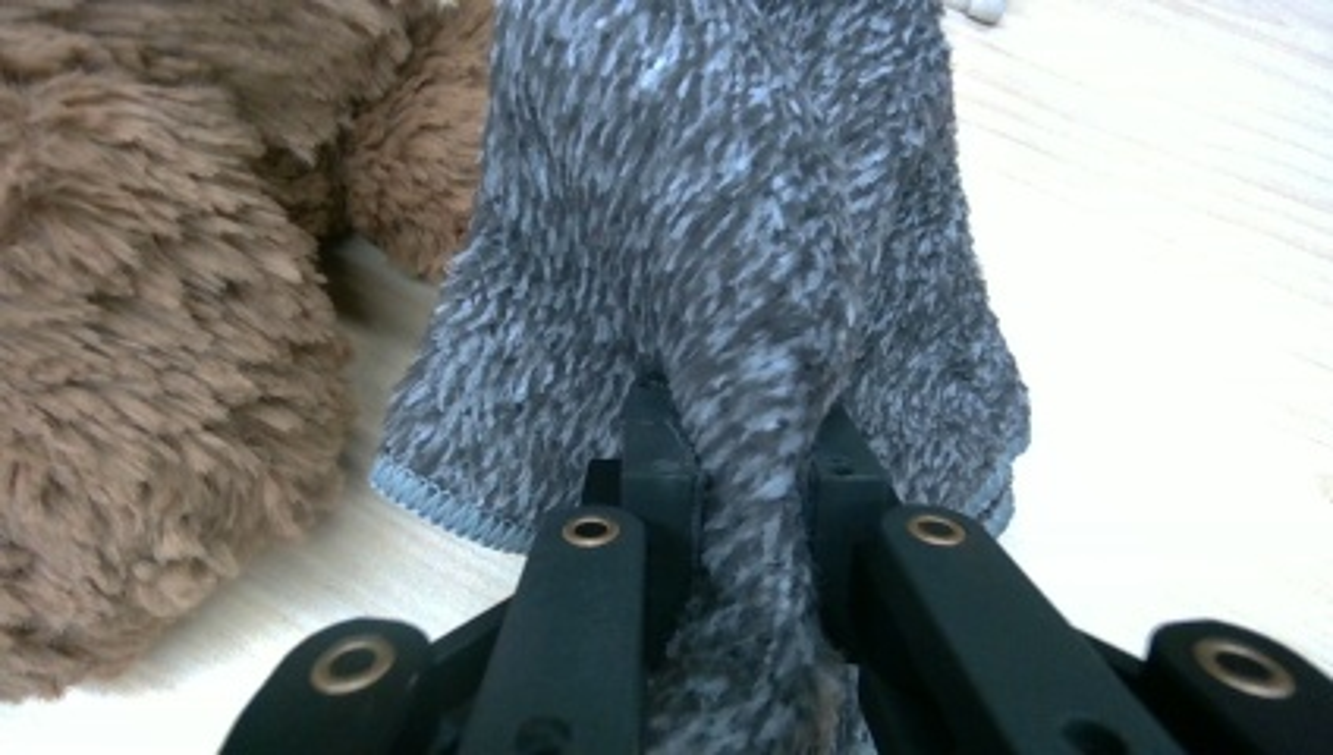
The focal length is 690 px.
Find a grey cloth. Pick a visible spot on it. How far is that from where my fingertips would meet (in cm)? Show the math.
Where the fingertips would meet: pixel (719, 416), depth ≈ 11.2 cm
Grey cloth: pixel (740, 284), depth ≈ 8.3 cm
Forward = object depth - fingertip depth = 8.3 - 11.2 = -2.9 cm
Right of the fingertips ≈ 0.0 cm
Down from the fingertips ≈ -1.8 cm
Distance = √(forward² + right² + down²) = √((-2.9)² + 0.0² + (-1.8)²) = 3.4 cm
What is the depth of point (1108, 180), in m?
0.21
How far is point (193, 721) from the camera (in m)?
0.14
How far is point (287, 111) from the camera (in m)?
0.13
